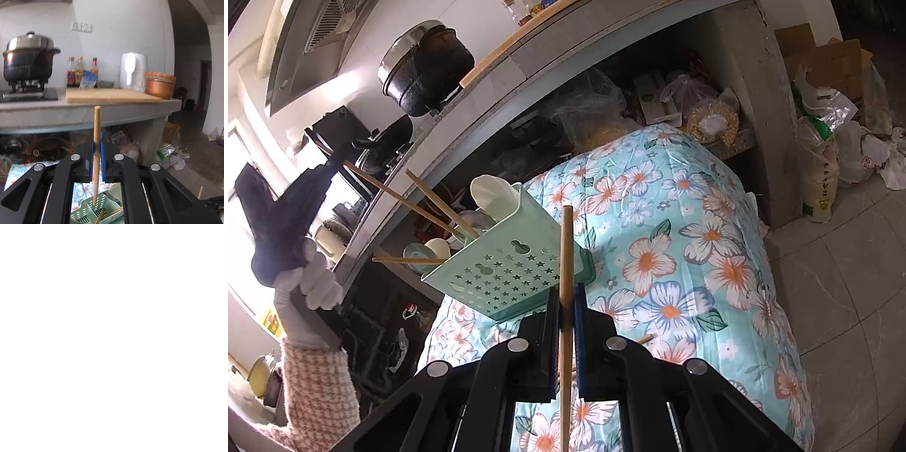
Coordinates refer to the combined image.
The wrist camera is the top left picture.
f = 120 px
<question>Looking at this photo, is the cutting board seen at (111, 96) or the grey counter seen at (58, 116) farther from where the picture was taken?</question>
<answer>the cutting board</answer>
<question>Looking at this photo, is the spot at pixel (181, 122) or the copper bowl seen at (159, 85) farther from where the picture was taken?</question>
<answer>the spot at pixel (181, 122)</answer>
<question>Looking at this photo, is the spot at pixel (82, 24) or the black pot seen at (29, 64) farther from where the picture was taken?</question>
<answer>the spot at pixel (82, 24)</answer>
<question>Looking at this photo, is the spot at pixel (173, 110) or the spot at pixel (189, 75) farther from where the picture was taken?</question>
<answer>the spot at pixel (189, 75)</answer>
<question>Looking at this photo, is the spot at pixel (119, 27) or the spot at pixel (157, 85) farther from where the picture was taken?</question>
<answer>the spot at pixel (119, 27)</answer>
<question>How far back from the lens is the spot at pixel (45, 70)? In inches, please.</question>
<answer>roughly 18.0 inches</answer>
